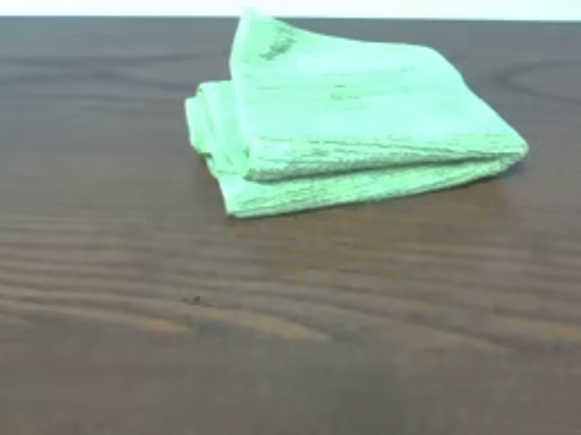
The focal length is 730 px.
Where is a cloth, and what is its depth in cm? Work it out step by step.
Position in the image: (342, 119)
Edge pixels: (190, 124), (465, 85)
Size in the image = sqrt((465 - 190)^2 + (124 - 85)^2) = 278 px
Actual size: about 15.4 cm
Distance from the camera = focal length * actual size / size in the image = 730 * 15.4 / 278 = 40.4 cm
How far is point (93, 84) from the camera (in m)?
0.494
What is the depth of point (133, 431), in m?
0.280
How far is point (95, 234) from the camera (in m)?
0.372
